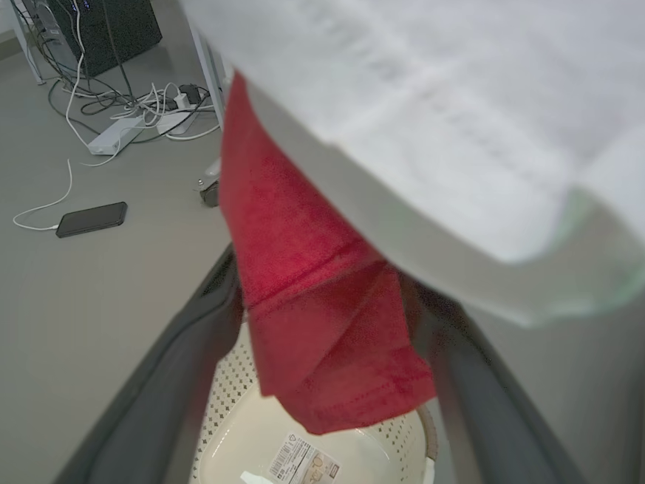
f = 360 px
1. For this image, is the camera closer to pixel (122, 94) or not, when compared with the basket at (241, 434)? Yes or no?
no
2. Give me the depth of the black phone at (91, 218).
89.4 cm
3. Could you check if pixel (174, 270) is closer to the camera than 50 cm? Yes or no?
no
